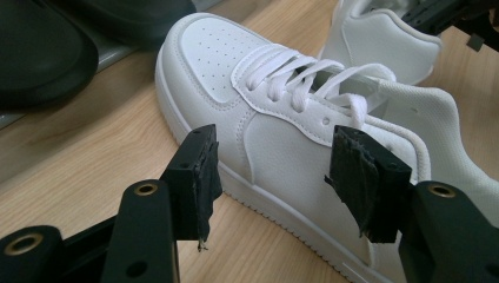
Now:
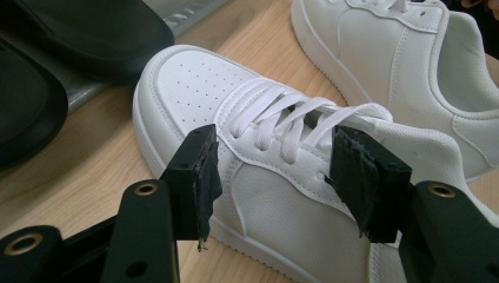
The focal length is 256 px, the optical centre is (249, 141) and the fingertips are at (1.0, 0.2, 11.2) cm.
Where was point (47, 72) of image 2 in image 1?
[82, 32]
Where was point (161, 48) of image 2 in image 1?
[186, 14]
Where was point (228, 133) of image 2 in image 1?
[244, 86]
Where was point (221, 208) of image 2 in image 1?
[233, 156]
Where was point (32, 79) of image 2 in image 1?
[69, 35]
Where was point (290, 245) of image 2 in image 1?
[294, 192]
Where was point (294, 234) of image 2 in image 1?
[298, 181]
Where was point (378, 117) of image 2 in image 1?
[382, 77]
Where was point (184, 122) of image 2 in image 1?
[203, 77]
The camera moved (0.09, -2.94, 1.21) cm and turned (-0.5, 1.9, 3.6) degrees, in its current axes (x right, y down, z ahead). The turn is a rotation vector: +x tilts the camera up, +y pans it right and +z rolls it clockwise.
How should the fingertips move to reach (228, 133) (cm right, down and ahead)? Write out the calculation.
In image 1: (244, 86)
Lens distortion: small
Without the rotation = (244, 86) rotated by (0.5, -1.9, -3.6) degrees = (232, 84)
Disparity in y = 84 − 133 = -49 px
Pixels from centre = 84 − 141 = -57 px
Depth = (focal length × move down − pixels from centre × move ahead) / disparity = (256 × (-2.94) − (-57) × 1.21) / (-49) = (-752.64 − (-68.97)) / (-49) = -683.67 / (-49) = 14.0 cm
Right of the camera = (x − centre x) × depth / focal length = (228 − 249) × 14.0 / 256 = -1.1 cm
Down from the camera = (y − centre y) × depth / focal length = (133 − 141) × 14.0 / 256 = -0.4 cm
From the fingertips = (right, down, depth) − fingertips = (-1.1, -0.4, 14.0) − (1.0, 0.2, 11.2) = (-2.1, -0.6, 2.8) cm
Between the fingers? no
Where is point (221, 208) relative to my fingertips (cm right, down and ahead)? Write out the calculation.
In image 1: (233, 156)
Lens distortion: small
Without the rotation = (233, 156) rotated by (0.5, -1.9, -3.6) degrees = (225, 155)
Disparity in y = 155 − 208 = -53 px
Pixels from centre = 155 − 141 = 14 px
Depth = (focal length × move down − pixels from centre × move ahead) / disparity = (256 × (-2.94) − 14 × 1.21) / (-53) = (-752.64 − 16.94) / (-53) = -769.58 / (-53) = 14.5 cm
Right of the camera = (x − centre x) × depth / focal length = (221 − 249) × 14.5 / 256 = -1.6 cm
Down from the camera = (y − centre y) × depth / focal length = (208 − 141) × 14.5 / 256 = 3.8 cm
From the fingertips = (right, down, depth) − fingertips = (-1.6, 3.8, 14.5) − (1.0, 0.2, 11.2) = (-2.6, 3.6, 3.3) cm
Between the fingers? no
